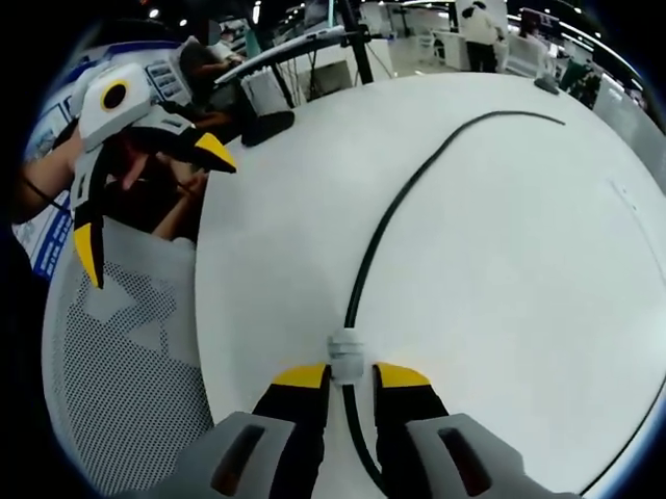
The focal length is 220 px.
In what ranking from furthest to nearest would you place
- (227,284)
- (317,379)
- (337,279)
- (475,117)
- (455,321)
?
1. (475,117)
2. (227,284)
3. (337,279)
4. (455,321)
5. (317,379)

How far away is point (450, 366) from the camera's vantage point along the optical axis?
0.358ft

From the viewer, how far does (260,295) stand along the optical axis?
165mm

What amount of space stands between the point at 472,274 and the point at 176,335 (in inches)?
10.42

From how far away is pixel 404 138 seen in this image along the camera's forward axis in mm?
226

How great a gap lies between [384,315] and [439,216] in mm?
90

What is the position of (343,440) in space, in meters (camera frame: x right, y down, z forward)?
(0.001, 0.111, 0.100)

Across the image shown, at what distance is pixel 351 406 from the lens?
0.107 meters

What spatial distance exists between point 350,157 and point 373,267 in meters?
0.140

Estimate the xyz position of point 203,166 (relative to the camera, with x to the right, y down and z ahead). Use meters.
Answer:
(-0.125, -0.082, 0.157)

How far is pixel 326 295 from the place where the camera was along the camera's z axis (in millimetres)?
152

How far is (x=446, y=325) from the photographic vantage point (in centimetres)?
12.2

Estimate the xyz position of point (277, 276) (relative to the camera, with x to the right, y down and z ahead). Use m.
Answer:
(-0.052, 0.014, 0.171)

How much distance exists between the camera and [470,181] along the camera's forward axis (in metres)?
0.173

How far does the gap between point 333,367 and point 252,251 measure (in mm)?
131

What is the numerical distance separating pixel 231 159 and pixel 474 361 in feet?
0.774

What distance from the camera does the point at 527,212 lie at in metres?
0.142

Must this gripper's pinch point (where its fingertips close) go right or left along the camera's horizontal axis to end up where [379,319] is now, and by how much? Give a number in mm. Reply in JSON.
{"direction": "right", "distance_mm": 19}

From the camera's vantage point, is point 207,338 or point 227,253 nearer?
point 207,338

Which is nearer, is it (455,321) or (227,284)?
(455,321)

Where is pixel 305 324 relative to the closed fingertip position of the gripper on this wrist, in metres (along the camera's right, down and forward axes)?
(-0.029, -0.016, 0.019)

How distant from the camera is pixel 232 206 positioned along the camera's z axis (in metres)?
0.238

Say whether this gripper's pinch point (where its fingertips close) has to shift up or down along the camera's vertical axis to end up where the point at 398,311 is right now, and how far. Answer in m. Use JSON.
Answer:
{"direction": "up", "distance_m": 0.028}

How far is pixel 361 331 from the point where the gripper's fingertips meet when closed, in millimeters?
20

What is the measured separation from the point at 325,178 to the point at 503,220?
175mm

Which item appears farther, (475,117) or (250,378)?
(475,117)

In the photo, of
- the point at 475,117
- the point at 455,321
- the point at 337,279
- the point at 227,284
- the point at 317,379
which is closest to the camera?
the point at 317,379
